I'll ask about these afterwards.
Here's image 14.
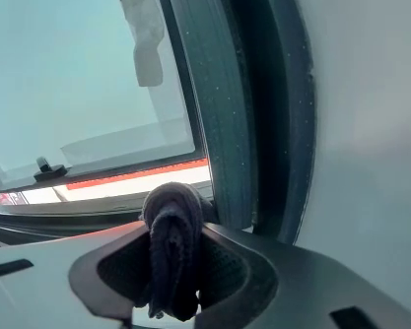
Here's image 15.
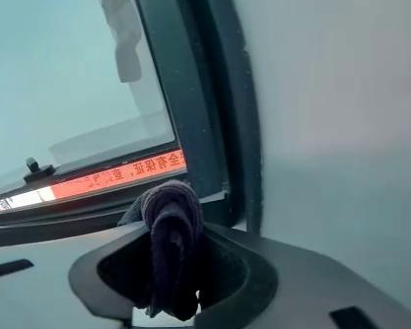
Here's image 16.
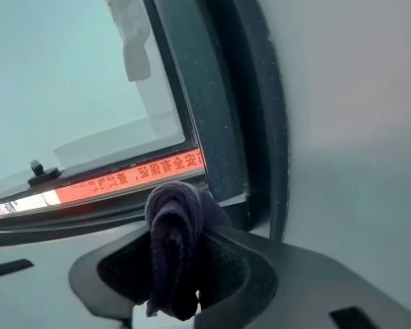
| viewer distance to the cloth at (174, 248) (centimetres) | 7.9 |
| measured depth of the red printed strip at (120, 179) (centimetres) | 29.1 |
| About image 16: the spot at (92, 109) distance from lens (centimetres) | 23.8 |
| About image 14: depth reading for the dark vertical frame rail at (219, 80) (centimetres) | 8.1 |
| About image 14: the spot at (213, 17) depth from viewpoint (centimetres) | 6.5 |
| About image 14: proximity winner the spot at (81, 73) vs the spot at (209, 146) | spot at (209, 146) |
